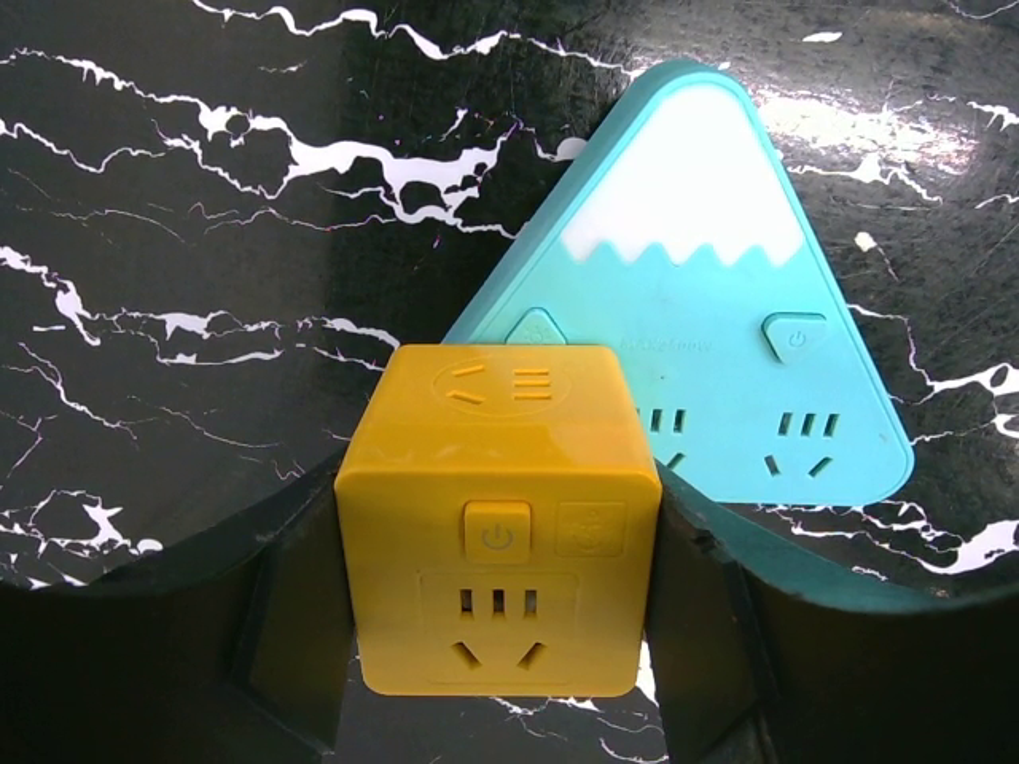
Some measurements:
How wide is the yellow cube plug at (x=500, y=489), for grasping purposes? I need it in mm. 57 mm
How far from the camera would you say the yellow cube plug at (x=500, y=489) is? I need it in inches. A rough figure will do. 4 in
